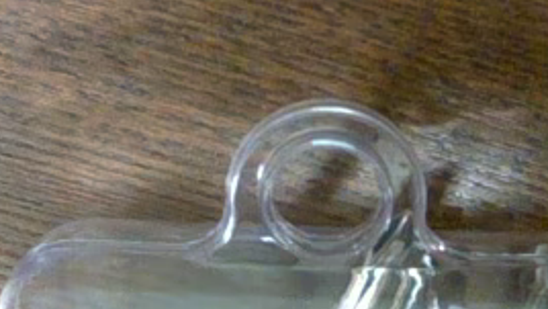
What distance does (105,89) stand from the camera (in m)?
0.081

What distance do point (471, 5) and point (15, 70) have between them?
0.054 m

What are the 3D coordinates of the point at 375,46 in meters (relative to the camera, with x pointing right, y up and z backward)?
(0.012, 0.012, -0.075)

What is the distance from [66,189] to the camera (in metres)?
0.088

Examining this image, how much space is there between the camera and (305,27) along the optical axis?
0.075 metres

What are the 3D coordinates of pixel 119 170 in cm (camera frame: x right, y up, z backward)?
(-2.0, -0.2, -8.6)

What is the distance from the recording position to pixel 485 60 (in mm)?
75

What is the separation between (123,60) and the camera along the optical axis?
0.260 ft

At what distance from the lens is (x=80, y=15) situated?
0.254 ft

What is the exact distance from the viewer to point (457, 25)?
0.240 ft

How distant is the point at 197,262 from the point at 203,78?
0.073ft

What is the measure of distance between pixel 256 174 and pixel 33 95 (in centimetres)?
2.9

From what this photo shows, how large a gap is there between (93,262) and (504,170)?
0.054 m

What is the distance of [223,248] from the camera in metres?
0.082

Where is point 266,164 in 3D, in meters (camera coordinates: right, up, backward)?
(-0.001, -0.001, -0.082)

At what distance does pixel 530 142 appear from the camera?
0.259ft

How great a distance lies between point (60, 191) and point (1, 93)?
0.048 ft
